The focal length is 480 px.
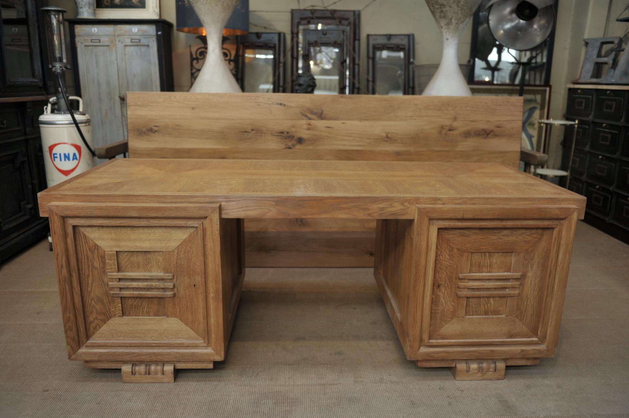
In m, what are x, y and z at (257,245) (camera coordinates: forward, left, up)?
(2.48, 0.29, -0.19)

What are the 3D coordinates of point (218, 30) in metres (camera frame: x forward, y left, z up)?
(2.26, 0.45, 0.84)

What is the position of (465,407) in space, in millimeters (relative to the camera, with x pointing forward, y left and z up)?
(1383, -434, -572)

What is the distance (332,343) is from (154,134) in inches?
46.7

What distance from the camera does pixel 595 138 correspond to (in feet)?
10.7

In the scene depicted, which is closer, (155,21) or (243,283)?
(243,283)

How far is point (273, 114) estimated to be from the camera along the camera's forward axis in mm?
2131

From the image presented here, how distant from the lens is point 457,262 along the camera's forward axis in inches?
55.6

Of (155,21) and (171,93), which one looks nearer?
(171,93)

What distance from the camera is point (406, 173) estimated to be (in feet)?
5.56

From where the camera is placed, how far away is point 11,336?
1.77m

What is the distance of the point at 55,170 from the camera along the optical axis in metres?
2.71

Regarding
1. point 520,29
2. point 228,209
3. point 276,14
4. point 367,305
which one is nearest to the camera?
point 228,209

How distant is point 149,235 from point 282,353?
2.08 feet

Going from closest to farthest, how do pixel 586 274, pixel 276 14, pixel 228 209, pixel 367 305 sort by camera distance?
pixel 228 209
pixel 367 305
pixel 586 274
pixel 276 14

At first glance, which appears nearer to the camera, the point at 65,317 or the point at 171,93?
the point at 65,317

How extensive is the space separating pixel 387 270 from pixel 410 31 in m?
2.74

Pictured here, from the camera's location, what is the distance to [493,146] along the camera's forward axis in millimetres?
2197

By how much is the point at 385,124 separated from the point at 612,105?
1856mm

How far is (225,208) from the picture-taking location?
1.34m

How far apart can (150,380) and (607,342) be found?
1.62 meters

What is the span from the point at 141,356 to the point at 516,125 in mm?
1827

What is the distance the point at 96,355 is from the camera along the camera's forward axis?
1437 mm
